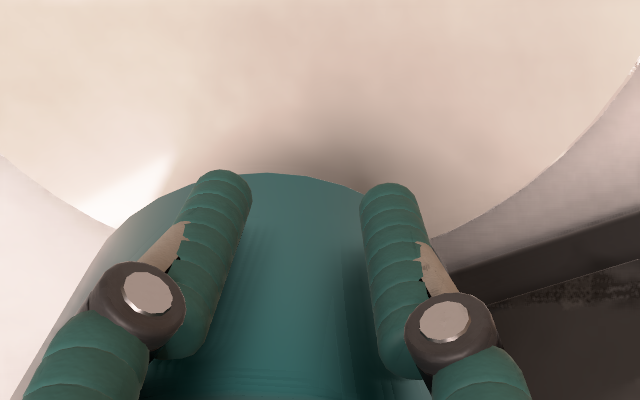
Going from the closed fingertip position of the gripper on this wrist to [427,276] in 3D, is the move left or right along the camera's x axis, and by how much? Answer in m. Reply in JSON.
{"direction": "right", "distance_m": 0.025}

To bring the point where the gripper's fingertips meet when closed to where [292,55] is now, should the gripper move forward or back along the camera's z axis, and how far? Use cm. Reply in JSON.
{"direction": "forward", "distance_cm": 7.8}

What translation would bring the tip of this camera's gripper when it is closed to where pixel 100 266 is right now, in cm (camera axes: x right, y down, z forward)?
(-5.0, 0.1, 1.2)

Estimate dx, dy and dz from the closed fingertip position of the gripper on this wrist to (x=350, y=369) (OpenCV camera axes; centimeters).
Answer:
(1.0, 1.3, -3.4)

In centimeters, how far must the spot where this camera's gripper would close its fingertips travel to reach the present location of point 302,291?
1.9

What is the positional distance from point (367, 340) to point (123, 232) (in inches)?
3.18

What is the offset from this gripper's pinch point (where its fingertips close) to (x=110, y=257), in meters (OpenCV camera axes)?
(-0.047, -0.001, 0.012)

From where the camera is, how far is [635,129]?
24.1 centimetres

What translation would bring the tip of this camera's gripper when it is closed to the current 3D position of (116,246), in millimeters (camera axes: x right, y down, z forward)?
(-47, -3, 16)

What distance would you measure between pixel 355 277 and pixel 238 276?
0.082 ft

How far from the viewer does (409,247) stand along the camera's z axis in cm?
10.8

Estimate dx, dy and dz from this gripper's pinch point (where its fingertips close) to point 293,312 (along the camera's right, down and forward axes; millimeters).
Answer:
(0, 5, -25)

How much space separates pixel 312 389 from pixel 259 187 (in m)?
0.070

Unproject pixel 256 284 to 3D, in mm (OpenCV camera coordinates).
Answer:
(-12, 17, 110)

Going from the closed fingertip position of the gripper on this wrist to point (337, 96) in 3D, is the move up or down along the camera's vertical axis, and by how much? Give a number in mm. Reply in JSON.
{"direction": "up", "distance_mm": 55}

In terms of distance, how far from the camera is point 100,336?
0.075 metres

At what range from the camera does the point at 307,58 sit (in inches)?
8.18

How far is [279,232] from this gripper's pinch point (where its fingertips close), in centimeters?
0.9

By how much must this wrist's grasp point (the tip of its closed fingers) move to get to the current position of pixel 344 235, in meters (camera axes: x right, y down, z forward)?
(0.011, -0.007, 0.005)

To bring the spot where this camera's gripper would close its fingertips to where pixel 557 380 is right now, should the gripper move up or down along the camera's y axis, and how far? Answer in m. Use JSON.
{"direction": "down", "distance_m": 0.049}
